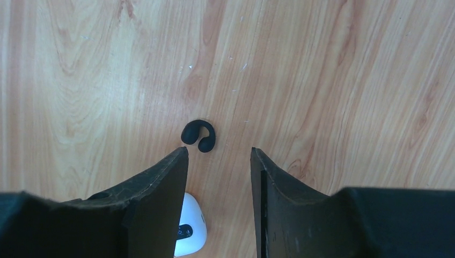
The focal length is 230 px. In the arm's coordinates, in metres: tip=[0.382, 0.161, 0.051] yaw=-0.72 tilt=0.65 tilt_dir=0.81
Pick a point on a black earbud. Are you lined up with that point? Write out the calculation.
Black earbud: pixel (190, 134)
Going straight down, the gripper lands at: (216, 140)
Offset right in the picture ≈ -0.021 m
Offset up in the picture ≈ 0.006 m
Picture right, in the arm's axes = (cos(yaw), sin(yaw)) = (cos(-0.72), sin(-0.72)) = (0.752, -0.659)
Picture up, in the arm's axes = (-sin(yaw), cos(yaw)) = (0.659, 0.752)
Move = offset right * picture right + offset up * picture up = -0.021 * (0.752, -0.659) + 0.006 * (0.659, 0.752) = (-0.012, 0.018) m
Target = tip + move = (0.382, 0.161) + (-0.012, 0.018) = (0.370, 0.179) m
Length of the move = sqrt((-0.012)^2 + 0.018^2) = 0.022 m
Lined up (within 0.02 m)? 0.022 >= 0.02, so no
